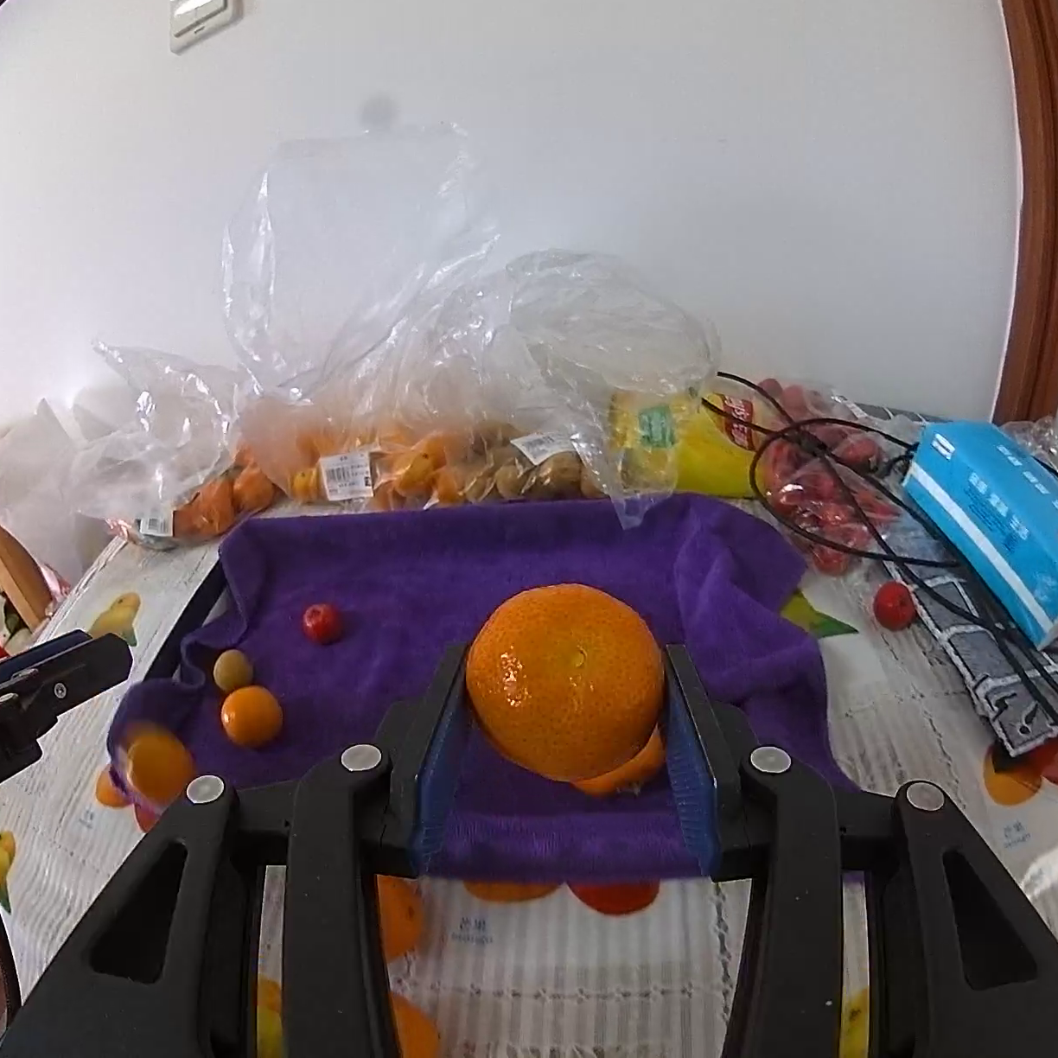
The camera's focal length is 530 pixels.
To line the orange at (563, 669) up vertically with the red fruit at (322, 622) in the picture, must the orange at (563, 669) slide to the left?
yes
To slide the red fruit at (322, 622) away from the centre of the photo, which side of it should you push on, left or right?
right
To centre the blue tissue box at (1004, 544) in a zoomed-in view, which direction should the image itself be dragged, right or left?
left
